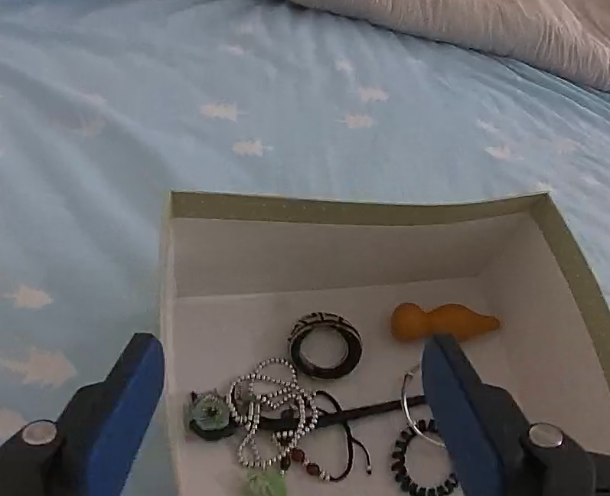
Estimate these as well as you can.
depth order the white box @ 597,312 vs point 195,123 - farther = point 195,123
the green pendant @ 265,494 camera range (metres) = 0.245
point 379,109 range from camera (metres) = 0.471
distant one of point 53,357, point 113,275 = point 113,275
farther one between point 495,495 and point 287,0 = point 287,0
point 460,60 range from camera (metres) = 0.571
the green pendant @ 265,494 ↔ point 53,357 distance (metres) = 0.155
